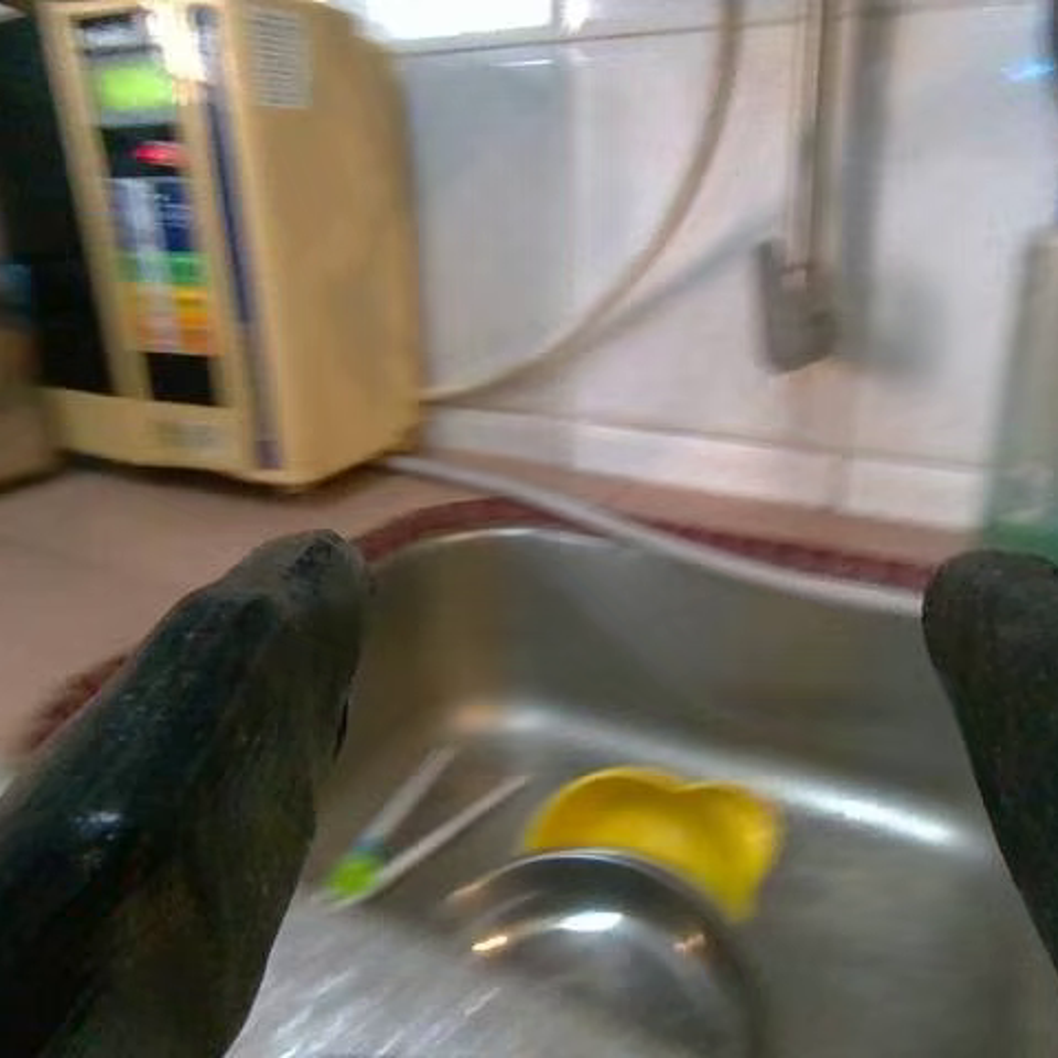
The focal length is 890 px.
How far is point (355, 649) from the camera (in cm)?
9.8
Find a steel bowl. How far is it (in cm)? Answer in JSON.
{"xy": [596, 924], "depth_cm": 40.0}
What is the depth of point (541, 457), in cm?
63.5
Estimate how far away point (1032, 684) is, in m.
0.078
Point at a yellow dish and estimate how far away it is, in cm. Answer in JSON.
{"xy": [708, 832], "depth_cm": 42.9}
